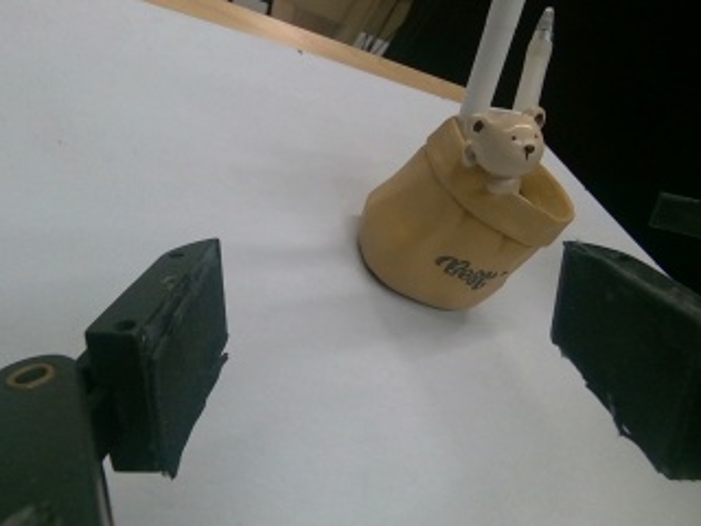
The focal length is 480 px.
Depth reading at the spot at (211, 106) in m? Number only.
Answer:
0.266
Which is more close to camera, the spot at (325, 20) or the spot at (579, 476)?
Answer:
spot at (579, 476)
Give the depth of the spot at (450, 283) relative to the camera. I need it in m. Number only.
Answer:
0.231
